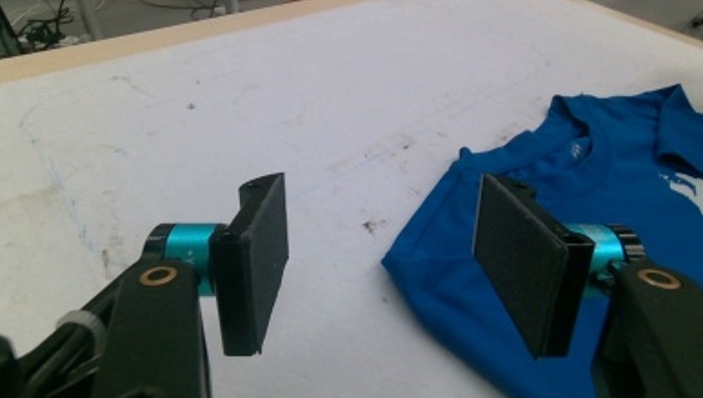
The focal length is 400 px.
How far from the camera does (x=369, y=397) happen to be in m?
0.153

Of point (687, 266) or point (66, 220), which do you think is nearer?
point (66, 220)

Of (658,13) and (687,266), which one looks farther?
(658,13)

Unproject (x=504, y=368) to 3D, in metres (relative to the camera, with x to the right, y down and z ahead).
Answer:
(0.063, 0.070, 0.163)

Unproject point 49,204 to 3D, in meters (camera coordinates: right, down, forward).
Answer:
(-0.156, 0.003, 0.201)

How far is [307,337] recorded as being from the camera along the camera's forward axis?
6.57 inches

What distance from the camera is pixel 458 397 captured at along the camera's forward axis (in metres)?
0.156

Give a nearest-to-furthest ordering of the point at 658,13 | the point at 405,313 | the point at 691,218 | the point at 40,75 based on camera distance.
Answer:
the point at 405,313, the point at 691,218, the point at 40,75, the point at 658,13

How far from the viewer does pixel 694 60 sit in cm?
43.2

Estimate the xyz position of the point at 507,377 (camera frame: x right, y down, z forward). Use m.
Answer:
(0.064, 0.073, 0.161)

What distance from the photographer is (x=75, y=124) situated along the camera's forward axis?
24.8cm

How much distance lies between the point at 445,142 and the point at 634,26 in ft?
1.304

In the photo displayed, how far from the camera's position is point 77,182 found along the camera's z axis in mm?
214

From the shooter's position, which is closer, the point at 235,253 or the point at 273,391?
the point at 235,253

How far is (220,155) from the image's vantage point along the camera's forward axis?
0.242 metres

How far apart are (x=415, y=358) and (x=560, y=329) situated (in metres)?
0.097

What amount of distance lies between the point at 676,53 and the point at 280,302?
0.518 metres

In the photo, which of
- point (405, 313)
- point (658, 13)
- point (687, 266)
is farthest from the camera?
point (658, 13)

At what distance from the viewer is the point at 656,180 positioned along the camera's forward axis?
0.266 m

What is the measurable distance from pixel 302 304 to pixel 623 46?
472 mm

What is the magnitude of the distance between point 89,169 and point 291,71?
166 millimetres

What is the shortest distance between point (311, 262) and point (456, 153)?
5.21 inches

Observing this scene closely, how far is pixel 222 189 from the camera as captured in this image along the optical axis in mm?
221
